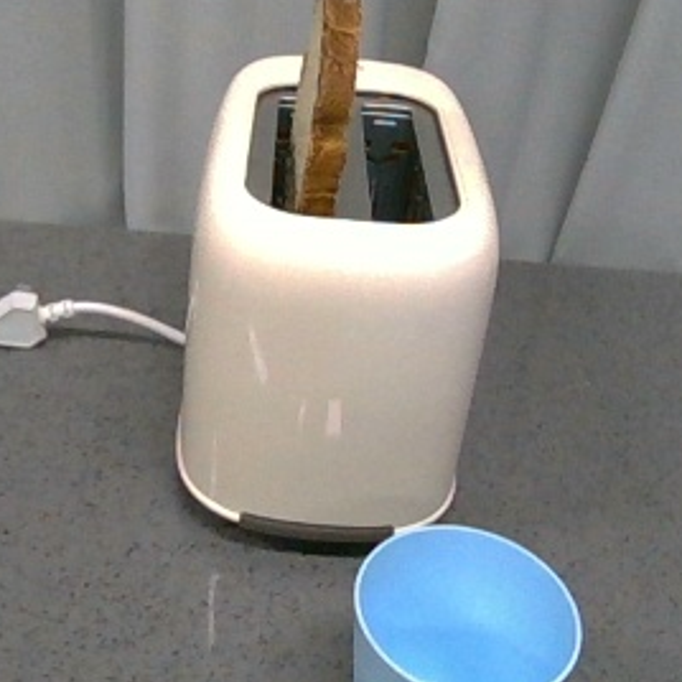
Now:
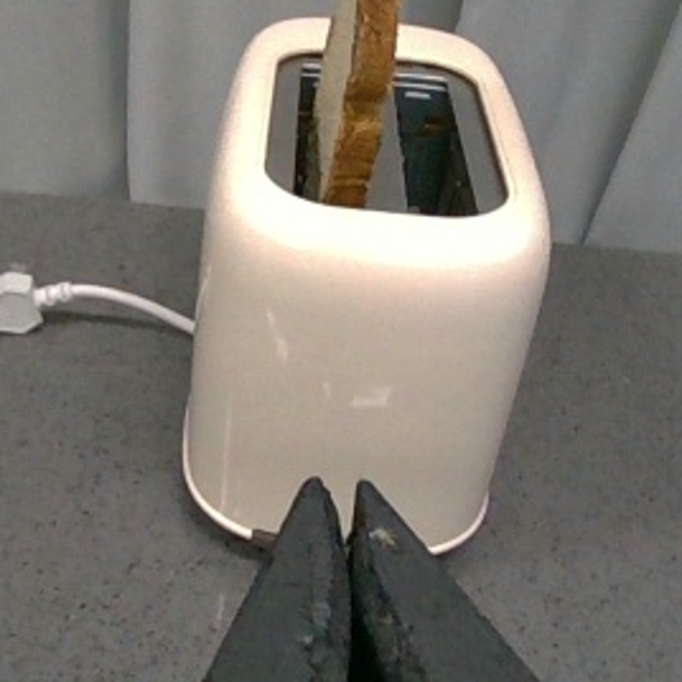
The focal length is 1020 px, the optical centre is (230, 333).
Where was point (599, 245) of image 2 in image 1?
[564, 263]
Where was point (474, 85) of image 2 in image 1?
[434, 111]
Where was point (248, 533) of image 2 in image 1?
[236, 516]
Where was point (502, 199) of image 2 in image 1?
[455, 207]
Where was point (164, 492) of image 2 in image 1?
[160, 485]
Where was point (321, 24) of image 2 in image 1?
[296, 60]
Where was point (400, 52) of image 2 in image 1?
[365, 83]
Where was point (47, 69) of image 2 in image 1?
[48, 107]
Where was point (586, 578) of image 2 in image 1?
[546, 557]
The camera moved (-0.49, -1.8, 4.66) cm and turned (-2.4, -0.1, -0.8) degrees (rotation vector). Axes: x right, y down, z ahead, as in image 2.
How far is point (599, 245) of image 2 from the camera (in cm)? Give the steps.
Same point in image 1: (564, 263)
Lens distortion: small
With the camera's turn undone = (564, 263) rotated by (2.4, 0.1, 0.8) degrees = (568, 225)
Parallax in x = 568 - 599 = -31 px
Pixels from centre = 568 - 230 = 338 px
Depth = (focal length * move right - pixels from centre * move ahead) / parallax = (1020 * (-0.49) - 338 * 4.66) / (-31) = (-499.8 - 1575.08) / (-31) = -2074.88 / (-31) = 66.9 cm
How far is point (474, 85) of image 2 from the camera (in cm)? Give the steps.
Same point in image 1: (434, 111)
Lens distortion: small
With the camera's turn undone = (434, 111) rotated by (2.4, 0.1, 0.8) degrees = (441, 69)
Parallax in x = 441 - 474 = -33 px
Pixels from centre = 441 - 230 = 211 px
Depth = (focal length * move right - pixels from centre * move ahead) / parallax = (1020 * (-0.49) - 211 * 4.66) / (-33) = (-499.8 - 983.26) / (-33) = -1483.06 / (-33) = 44.9 cm
